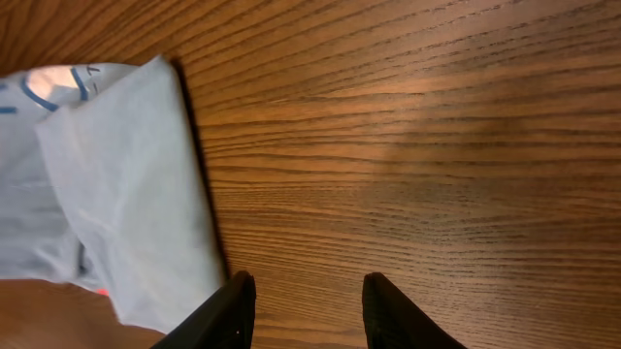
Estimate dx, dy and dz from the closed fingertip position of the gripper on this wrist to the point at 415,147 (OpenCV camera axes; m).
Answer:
(0.057, -0.048, 0.071)

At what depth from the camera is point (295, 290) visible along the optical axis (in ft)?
0.76

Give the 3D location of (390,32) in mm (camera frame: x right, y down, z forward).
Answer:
(41, -70, 155)

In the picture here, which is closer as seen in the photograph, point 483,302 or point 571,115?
point 571,115

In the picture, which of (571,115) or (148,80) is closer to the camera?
(571,115)

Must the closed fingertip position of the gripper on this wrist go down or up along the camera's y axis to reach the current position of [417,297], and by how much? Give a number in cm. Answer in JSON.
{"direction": "down", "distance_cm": 4.1}

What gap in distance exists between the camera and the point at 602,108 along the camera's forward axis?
12.9cm

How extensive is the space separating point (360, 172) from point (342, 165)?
0.038 ft

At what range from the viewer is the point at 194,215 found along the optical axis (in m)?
0.24

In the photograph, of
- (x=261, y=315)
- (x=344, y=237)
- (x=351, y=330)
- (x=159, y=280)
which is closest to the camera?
(x=344, y=237)

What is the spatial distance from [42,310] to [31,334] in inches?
4.09

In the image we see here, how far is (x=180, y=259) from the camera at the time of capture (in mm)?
259

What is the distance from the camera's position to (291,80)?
18.5 cm

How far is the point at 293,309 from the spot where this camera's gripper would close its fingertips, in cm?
16.1

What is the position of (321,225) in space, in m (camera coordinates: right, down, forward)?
(0.009, 0.034, 0.206)

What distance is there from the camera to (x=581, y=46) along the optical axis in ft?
0.41

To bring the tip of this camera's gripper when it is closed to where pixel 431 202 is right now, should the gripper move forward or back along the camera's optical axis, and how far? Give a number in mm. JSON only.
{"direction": "forward", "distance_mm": 76}

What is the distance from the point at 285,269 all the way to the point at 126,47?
0.674 ft

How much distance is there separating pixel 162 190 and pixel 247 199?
0.241 feet

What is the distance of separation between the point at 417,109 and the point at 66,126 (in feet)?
0.96

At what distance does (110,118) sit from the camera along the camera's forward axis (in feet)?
0.81

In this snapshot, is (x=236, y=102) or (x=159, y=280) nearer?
(x=236, y=102)

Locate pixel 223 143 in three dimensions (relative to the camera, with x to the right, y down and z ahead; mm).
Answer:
(-59, -21, 222)

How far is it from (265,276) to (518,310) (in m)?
0.16

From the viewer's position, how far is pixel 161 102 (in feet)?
0.72

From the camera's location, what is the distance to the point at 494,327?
175mm

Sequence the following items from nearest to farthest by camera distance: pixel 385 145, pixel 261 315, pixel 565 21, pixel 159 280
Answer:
1. pixel 565 21
2. pixel 385 145
3. pixel 261 315
4. pixel 159 280
